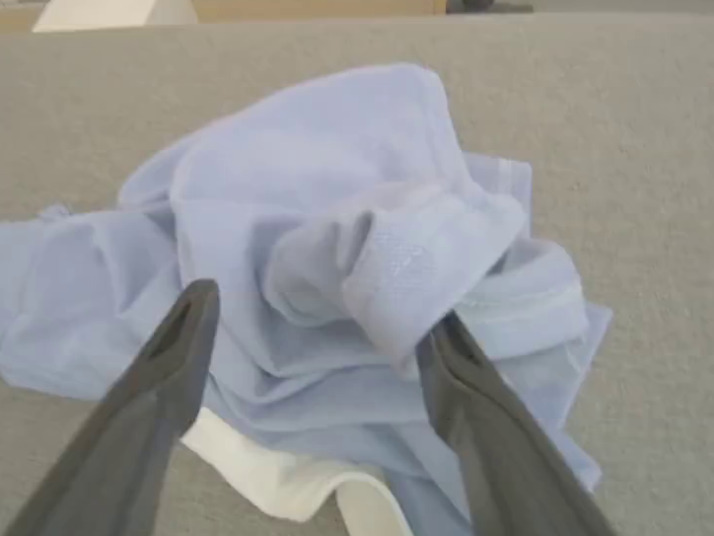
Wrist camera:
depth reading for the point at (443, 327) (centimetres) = 9.4
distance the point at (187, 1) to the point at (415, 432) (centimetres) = 96.3
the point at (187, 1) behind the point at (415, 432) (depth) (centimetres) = 69.2
